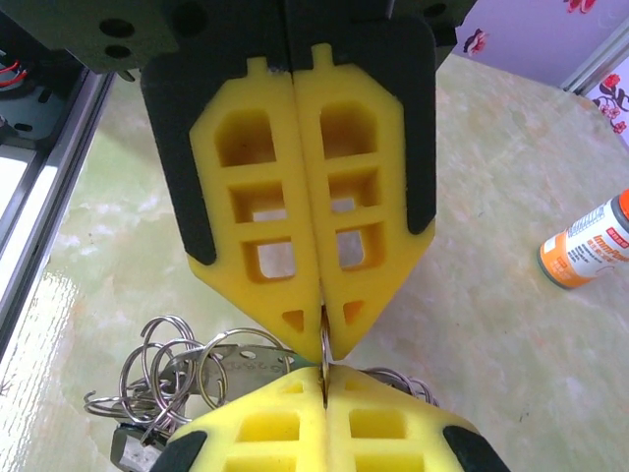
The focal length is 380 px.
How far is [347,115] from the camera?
0.238 ft

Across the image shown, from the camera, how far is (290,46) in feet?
0.214

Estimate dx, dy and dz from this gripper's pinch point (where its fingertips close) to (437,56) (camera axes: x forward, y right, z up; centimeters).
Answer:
(1.5, 3.2, 8.8)

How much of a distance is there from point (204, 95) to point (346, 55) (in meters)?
0.026

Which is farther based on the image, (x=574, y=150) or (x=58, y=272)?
(x=574, y=150)

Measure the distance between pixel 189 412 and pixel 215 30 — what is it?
0.674 ft

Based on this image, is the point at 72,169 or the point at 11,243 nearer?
the point at 11,243

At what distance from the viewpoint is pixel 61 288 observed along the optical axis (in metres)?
0.225

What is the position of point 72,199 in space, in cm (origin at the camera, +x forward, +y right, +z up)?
(25.7, -16.6, 2.6)

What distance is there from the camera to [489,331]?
314 mm

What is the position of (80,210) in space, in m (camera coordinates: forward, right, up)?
(0.254, -0.159, 0.017)

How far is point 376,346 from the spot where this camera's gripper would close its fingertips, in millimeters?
190

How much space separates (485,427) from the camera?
0.877ft

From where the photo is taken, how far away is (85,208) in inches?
10.09

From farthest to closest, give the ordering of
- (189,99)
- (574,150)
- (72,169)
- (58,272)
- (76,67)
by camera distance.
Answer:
(574,150), (76,67), (72,169), (58,272), (189,99)

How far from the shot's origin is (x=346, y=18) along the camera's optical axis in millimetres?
65

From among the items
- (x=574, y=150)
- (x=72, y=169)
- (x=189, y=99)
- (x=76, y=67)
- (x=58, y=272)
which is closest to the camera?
(x=189, y=99)

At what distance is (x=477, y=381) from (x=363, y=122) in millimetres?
273

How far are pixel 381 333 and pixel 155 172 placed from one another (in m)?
0.208

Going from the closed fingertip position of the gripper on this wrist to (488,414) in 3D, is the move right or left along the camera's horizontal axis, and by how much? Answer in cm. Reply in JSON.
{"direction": "right", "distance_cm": 12.2}

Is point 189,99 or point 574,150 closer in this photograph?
point 189,99

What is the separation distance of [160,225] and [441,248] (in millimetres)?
237

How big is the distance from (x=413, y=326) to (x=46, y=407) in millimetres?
234

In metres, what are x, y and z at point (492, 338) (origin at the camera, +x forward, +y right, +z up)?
(0.311, 0.144, -0.083)

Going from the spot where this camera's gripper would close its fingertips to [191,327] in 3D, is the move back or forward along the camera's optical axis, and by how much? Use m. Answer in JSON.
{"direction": "forward", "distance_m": 0.145}

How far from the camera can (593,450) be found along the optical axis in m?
0.286

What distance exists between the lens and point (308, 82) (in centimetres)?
6.7
